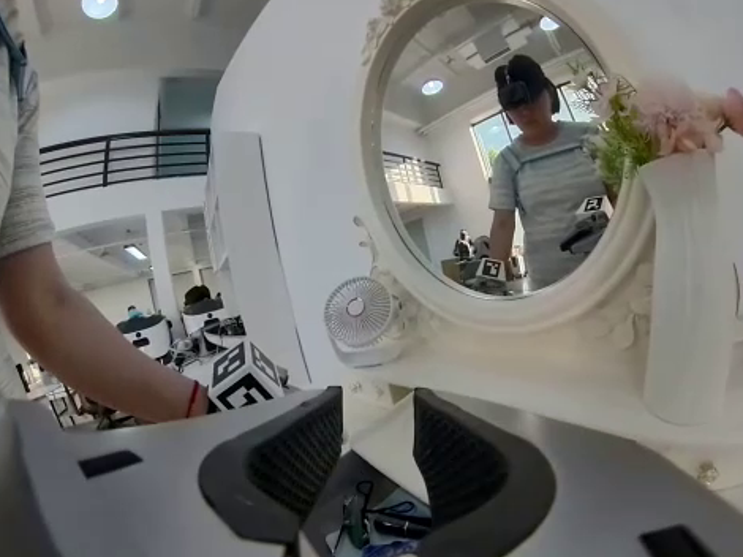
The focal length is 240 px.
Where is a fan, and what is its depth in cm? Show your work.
Position in the image: (362, 317)
Edge pixels: (363, 277), (363, 366)
Size in pixels = 366 - 277 = 89 px
Actual size ≈ 18.3 cm
Distance = focal length · actual size / size in pixels = 240 · 18.3 / 89 = 49.3 cm
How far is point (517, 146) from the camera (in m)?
0.325
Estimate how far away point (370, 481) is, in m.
0.258
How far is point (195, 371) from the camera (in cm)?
97.3
